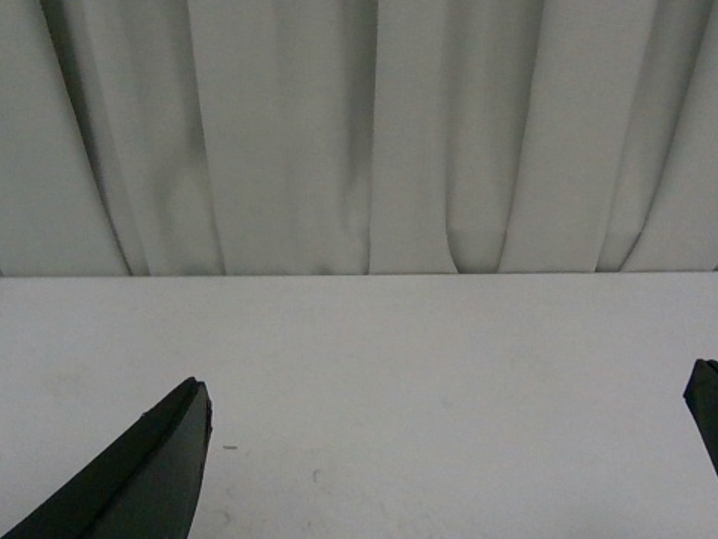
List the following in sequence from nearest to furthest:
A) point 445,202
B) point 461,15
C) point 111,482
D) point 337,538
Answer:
point 111,482 < point 337,538 < point 461,15 < point 445,202

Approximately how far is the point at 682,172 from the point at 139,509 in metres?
0.523

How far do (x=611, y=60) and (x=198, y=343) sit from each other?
395 mm

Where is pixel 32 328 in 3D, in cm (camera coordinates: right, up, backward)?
(-28.7, -5.2, -53.1)

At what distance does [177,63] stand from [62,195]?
0.167m

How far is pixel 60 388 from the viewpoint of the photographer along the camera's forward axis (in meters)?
0.470

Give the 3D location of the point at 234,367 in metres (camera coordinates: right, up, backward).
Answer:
(-0.100, -0.078, -0.484)

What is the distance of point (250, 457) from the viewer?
0.408 meters

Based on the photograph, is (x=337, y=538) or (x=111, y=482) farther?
(x=337, y=538)

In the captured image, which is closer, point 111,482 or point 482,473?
point 111,482

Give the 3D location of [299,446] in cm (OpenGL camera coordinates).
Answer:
(-4.0, -12.2, -41.4)

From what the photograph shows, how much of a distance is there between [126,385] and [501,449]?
28.8 cm

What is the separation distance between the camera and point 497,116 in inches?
18.68

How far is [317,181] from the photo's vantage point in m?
0.512

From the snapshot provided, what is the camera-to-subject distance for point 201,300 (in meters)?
0.559

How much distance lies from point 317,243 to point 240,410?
0.179 metres

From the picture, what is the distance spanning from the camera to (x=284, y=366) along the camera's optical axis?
0.485 m

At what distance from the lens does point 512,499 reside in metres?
0.375

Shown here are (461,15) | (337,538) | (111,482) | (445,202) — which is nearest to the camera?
(111,482)

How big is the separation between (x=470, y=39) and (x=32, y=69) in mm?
332

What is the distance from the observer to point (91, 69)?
0.460m

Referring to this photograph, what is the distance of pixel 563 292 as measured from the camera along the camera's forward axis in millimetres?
561

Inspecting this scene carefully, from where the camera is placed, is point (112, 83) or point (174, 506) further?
point (112, 83)
